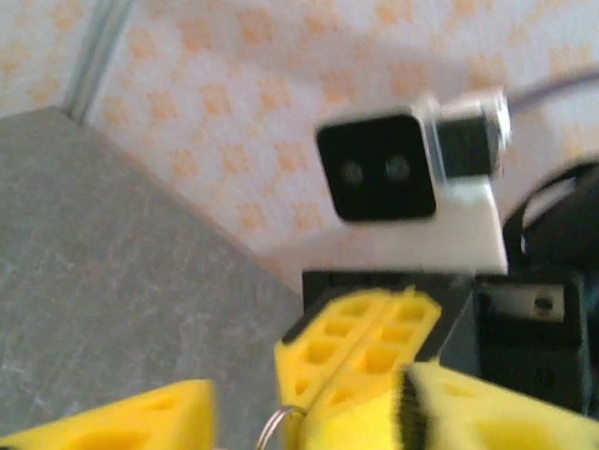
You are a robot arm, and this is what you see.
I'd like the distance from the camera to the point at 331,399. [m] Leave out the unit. 0.117
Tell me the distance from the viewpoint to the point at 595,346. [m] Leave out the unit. 0.232
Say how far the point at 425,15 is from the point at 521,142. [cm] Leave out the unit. 19.7
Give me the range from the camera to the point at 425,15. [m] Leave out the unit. 0.581
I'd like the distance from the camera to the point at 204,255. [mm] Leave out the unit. 700
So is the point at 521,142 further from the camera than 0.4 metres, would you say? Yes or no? Yes.
